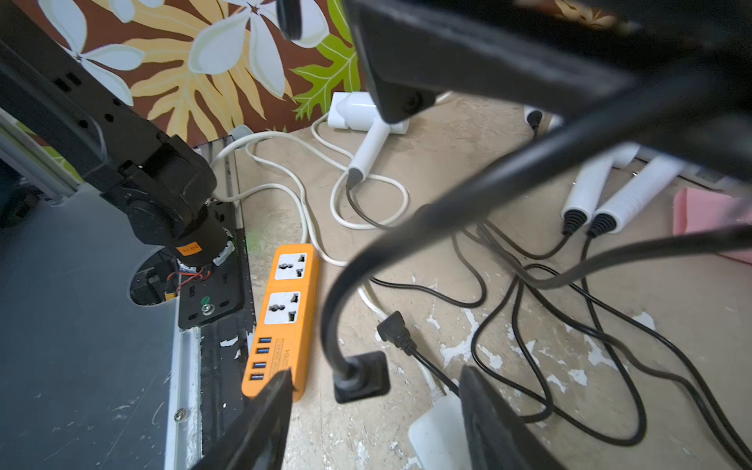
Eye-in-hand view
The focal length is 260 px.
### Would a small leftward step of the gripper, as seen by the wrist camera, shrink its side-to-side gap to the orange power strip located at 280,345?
yes

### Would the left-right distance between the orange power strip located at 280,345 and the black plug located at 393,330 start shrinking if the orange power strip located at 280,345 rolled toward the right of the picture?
yes

